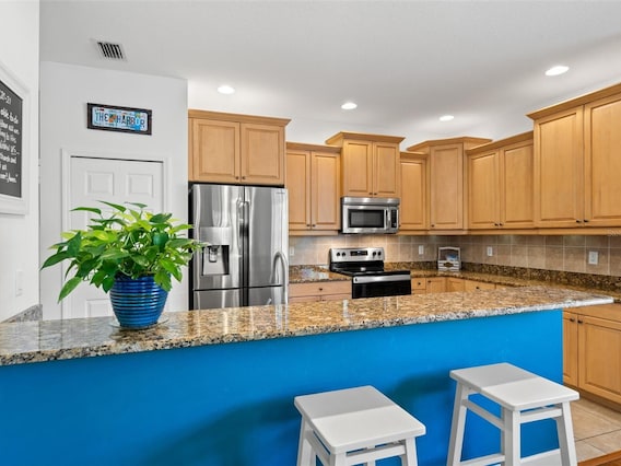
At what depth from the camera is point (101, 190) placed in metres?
3.00

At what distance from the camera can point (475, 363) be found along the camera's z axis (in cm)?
179

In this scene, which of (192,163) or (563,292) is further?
(192,163)

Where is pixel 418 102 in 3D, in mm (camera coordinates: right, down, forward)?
(1092, -1330, 3911)

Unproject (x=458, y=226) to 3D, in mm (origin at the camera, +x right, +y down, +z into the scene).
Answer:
(1715, -71, 4479)

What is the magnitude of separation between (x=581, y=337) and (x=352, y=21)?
2.89 metres

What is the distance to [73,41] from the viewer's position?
2570 millimetres

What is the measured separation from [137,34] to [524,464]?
3360 millimetres

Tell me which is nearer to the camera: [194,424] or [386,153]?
[194,424]

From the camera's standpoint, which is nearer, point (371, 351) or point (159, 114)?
point (371, 351)

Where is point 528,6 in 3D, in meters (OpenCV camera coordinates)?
(1.28, -1.34, 2.29)

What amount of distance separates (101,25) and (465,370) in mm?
2874

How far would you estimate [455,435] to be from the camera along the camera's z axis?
159 centimetres

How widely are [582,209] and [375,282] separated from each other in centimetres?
184

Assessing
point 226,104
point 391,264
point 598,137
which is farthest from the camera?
point 391,264

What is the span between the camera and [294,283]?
11.9 feet

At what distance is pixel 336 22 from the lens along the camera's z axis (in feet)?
7.88

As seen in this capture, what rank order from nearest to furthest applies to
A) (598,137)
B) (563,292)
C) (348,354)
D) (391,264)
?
(348,354) → (563,292) → (598,137) → (391,264)

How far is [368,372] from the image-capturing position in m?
1.59

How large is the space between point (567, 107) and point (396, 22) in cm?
181

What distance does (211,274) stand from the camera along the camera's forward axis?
3.13 meters

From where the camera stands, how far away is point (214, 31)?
247 cm

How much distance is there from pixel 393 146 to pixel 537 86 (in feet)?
4.74
